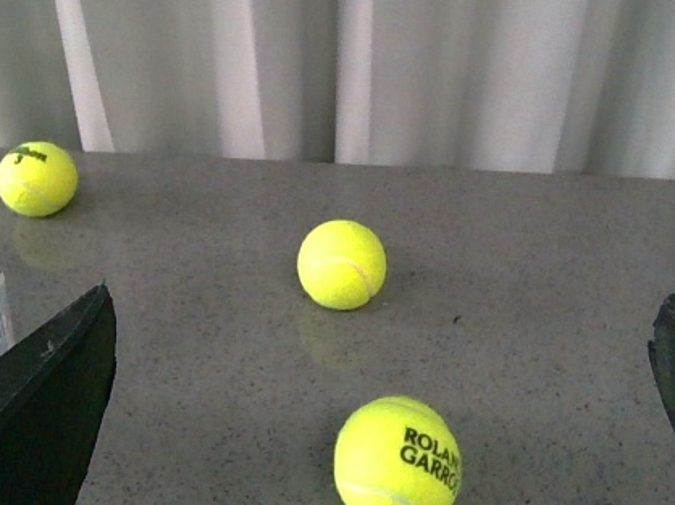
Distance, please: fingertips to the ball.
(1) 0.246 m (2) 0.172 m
(1) 0.246 m
